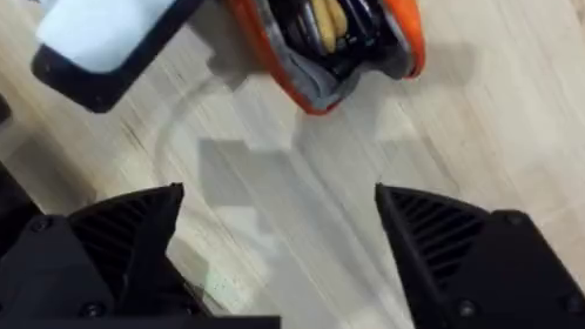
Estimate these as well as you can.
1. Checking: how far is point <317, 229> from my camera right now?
37.7 cm
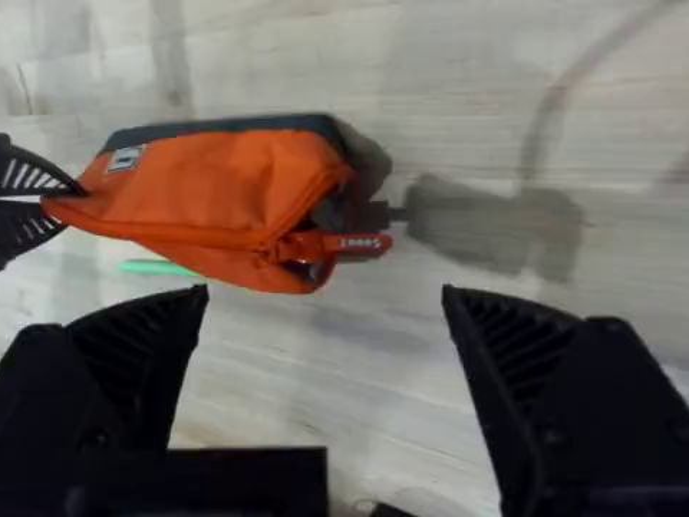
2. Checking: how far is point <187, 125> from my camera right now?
37.2 cm
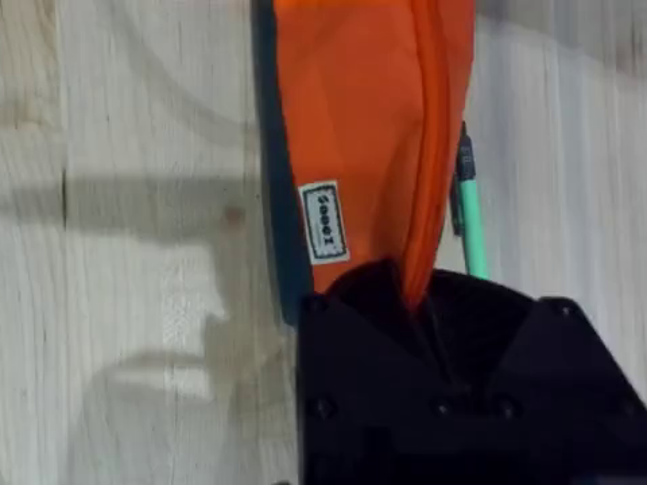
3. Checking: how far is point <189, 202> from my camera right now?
25.3 cm
